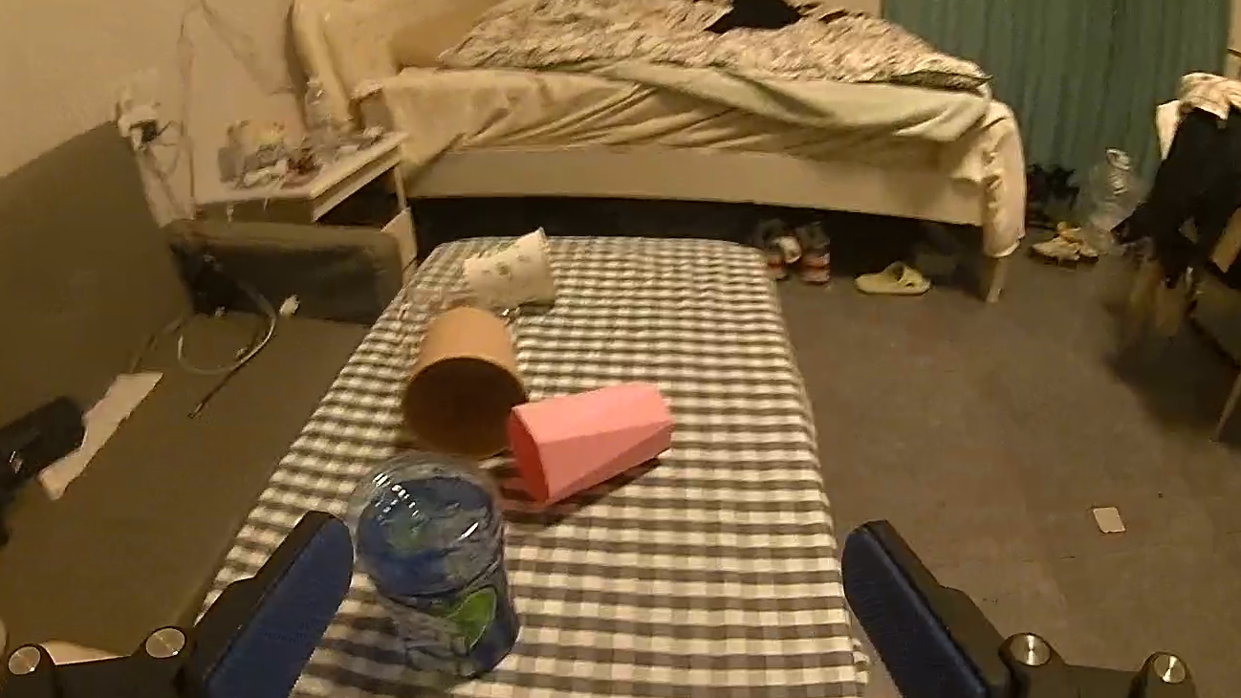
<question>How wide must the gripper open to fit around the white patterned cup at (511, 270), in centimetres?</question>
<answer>Looks like 6.2 centimetres.</answer>
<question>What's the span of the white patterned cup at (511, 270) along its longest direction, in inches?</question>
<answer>About 3.4 inches, I think.</answer>
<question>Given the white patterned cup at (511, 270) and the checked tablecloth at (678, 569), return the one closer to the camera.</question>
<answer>The checked tablecloth is nearer.</answer>
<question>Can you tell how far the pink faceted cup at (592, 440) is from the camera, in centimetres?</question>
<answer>It's about 35.7 centimetres away.</answer>
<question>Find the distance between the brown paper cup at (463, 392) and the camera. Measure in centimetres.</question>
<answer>44.1 centimetres from the camera.</answer>
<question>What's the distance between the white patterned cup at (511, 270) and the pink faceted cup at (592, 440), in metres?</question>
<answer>Just about 0.245 metres.</answer>
